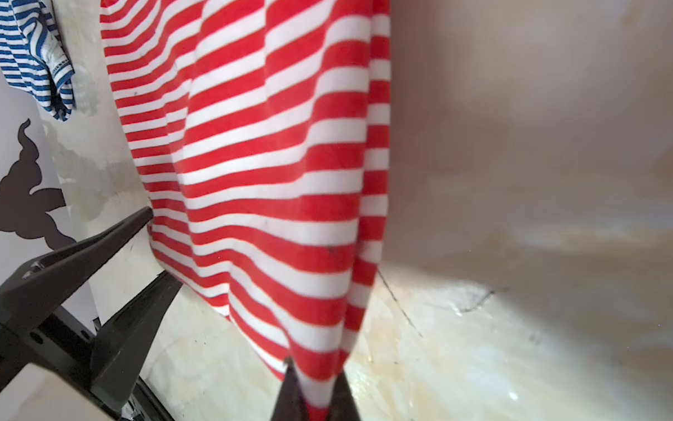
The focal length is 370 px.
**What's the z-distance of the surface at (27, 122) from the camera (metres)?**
0.540 metres

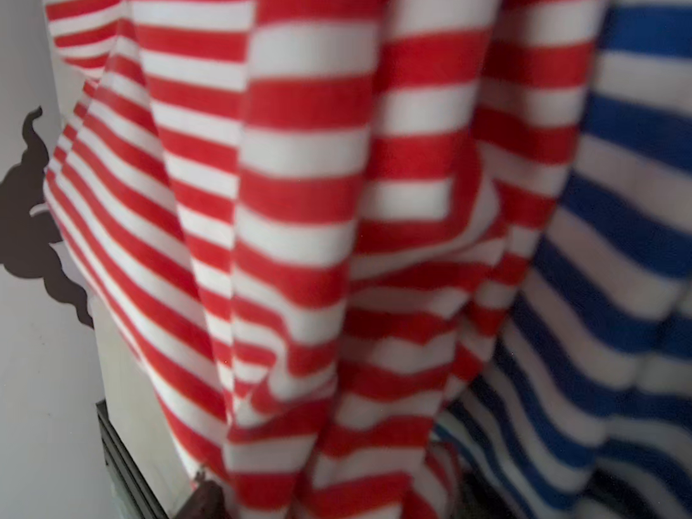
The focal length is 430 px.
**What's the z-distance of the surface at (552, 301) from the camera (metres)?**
0.072 metres

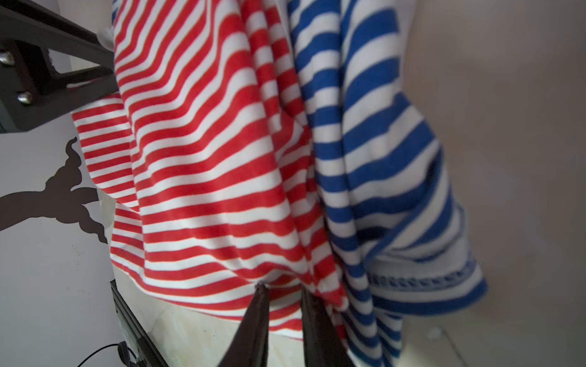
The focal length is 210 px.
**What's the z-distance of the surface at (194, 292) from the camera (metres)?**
0.114 metres

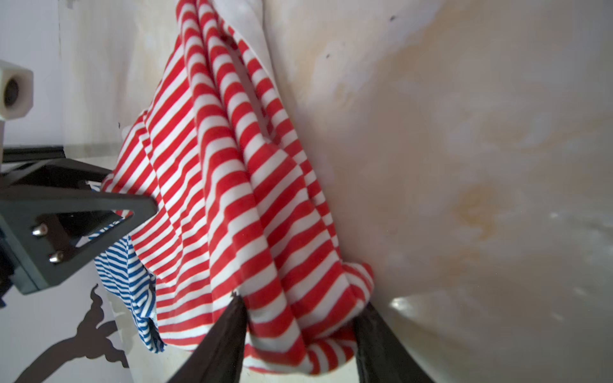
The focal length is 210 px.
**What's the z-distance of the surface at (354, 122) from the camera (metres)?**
0.082 metres

